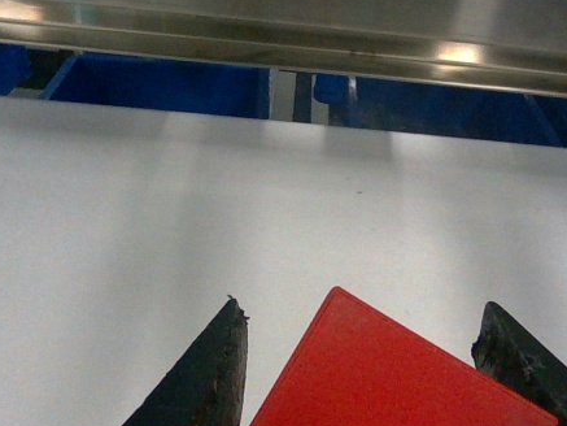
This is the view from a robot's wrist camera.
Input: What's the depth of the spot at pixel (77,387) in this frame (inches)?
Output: It's roughly 11.6 in from the lens.
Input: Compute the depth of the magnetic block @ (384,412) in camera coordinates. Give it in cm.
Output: About 6.9 cm.
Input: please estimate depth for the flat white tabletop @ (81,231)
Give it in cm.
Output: It's 36.0 cm away.
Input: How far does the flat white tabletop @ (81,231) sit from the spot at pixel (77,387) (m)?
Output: Looks like 0.108 m.
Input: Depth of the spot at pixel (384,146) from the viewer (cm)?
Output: Somewhere near 42.5 cm.
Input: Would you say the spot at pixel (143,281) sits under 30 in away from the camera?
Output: Yes
